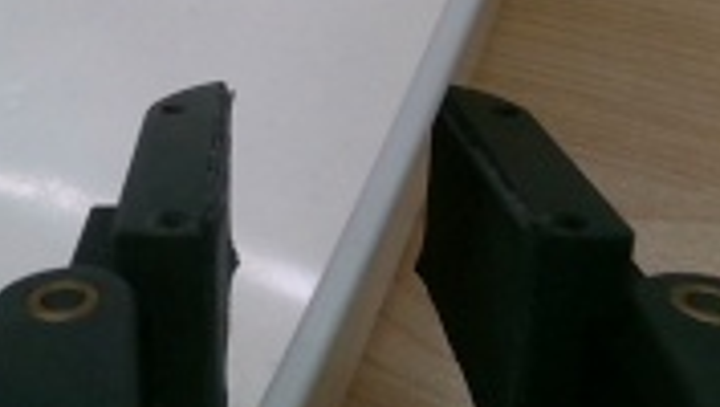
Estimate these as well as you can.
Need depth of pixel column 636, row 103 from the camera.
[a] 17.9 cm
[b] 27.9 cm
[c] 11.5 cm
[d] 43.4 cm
a
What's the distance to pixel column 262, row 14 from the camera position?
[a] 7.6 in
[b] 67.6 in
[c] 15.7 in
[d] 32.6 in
a
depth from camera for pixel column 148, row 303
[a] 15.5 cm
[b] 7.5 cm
b
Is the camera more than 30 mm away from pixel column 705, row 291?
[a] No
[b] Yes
b
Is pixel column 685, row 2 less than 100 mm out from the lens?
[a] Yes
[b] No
b
